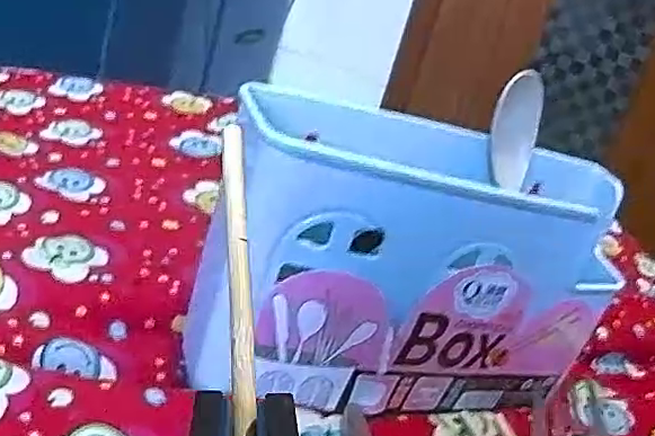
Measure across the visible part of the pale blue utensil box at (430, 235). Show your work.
Physical size ≈ 12.8 cm
Edges: (430, 121), (430, 410)
Apparent size = 410 - 121 = 289 px
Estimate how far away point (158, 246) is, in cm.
35.8
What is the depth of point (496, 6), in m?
1.430
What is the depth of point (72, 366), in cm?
28.8
